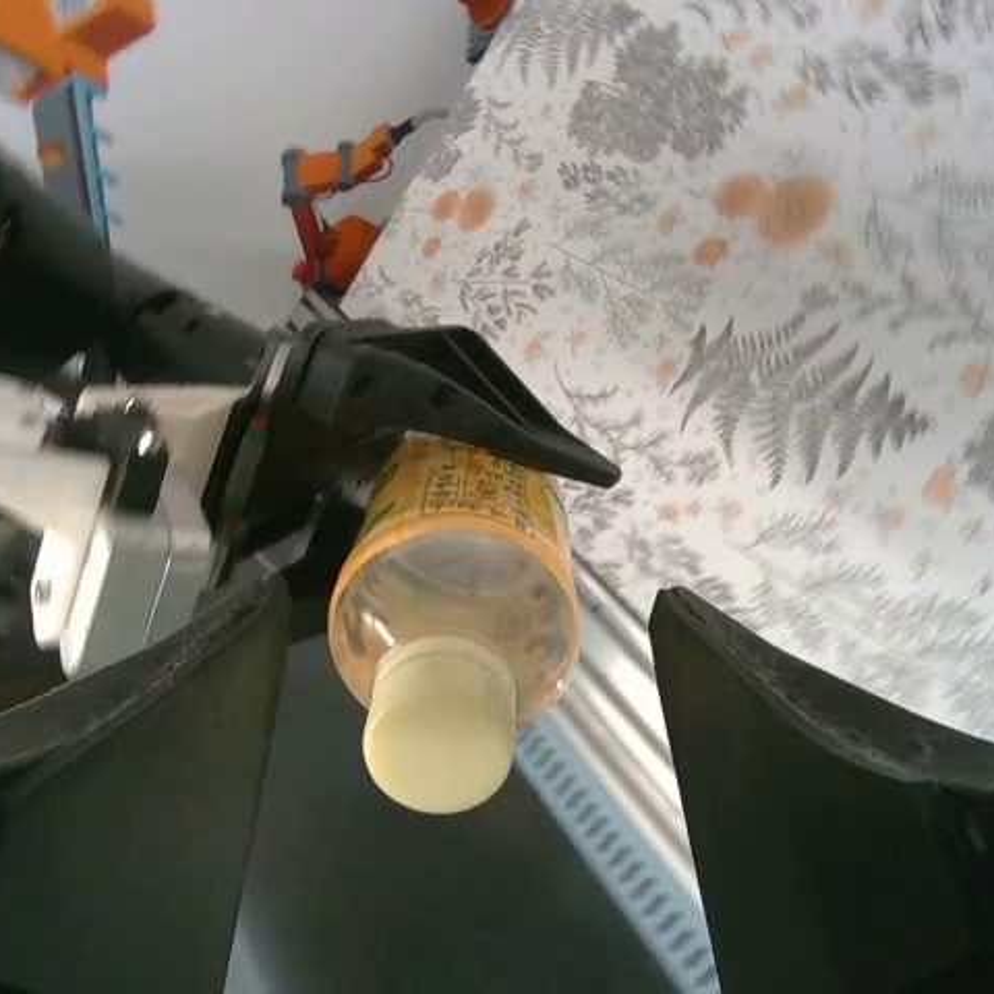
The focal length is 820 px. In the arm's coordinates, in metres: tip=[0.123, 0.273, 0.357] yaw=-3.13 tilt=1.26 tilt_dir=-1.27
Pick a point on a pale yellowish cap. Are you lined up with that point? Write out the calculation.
Pale yellowish cap: pixel (431, 727)
Going straight down, the gripper lands at: (942, 680)
Error right in the image ≈ -0.013 m
Error up in the image ≈ -0.023 m
Image right, in the arm's axes = (cos(yaw), sin(yaw)) = (cos(-3.13), sin(-3.13)) = (-1.000, -0.012)
Image up, in the arm's axes = (-sin(yaw), cos(yaw)) = (0.012, -1.000)
Move = error right × image right + error up × image up = -0.013 × (-1.000, -0.012) + (-0.023) × (0.012, -1.000) = (0.013, 0.023) m
Target = tip + move = (0.123, 0.273) + (0.013, 0.023) = (0.136, 0.296) m
Distance to move = √(0.013² + 0.023²) = 0.026 m
Lined up (within 0.02 m)? 0.026 ≥ 0.02, so no
